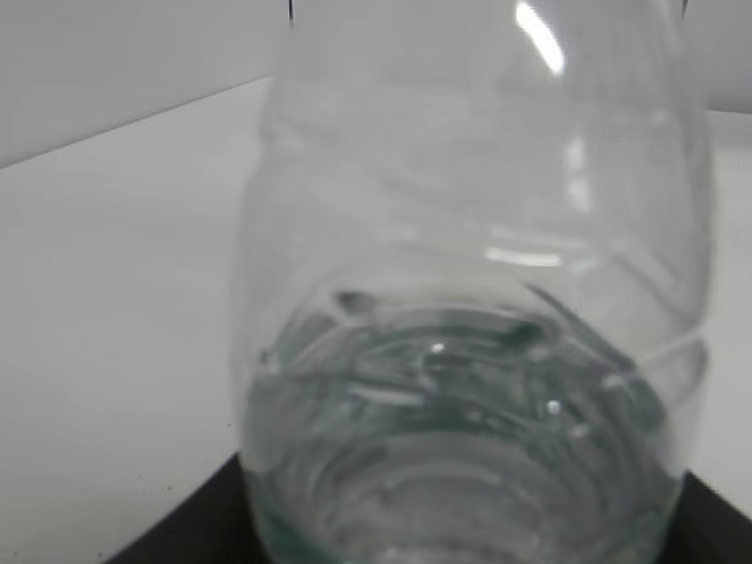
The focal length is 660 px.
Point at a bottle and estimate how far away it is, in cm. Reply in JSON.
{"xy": [476, 241], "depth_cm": 32.0}
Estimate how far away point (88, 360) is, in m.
0.237
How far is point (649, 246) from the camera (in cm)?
33.0
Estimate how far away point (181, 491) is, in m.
0.185
